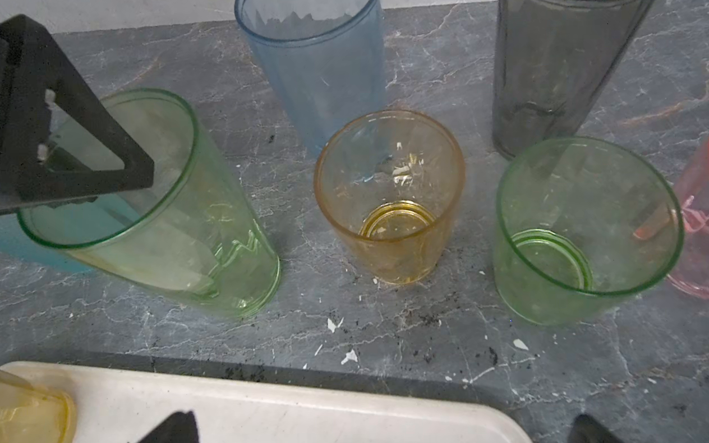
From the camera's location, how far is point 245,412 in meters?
0.249

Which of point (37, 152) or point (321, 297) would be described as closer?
point (37, 152)

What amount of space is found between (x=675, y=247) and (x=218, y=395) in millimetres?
268

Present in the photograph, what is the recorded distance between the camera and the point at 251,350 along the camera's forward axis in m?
0.270

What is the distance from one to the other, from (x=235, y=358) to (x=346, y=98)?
0.180 m

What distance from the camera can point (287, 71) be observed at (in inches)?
8.39

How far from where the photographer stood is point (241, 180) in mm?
342

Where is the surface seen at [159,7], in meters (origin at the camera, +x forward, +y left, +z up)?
(0.479, 0.237, 0.246)

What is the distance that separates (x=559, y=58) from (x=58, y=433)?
1.214ft

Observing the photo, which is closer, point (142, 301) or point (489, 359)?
point (489, 359)

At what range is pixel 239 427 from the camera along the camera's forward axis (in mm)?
246

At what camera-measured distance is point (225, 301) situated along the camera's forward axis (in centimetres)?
24.5

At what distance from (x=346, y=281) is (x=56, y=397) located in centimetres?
20.0

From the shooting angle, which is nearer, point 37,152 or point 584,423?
point 584,423

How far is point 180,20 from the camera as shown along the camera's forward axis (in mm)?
474

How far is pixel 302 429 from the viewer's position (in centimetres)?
23.7

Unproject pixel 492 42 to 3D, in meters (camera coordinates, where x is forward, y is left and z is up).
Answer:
(0.363, -0.139, 0.167)
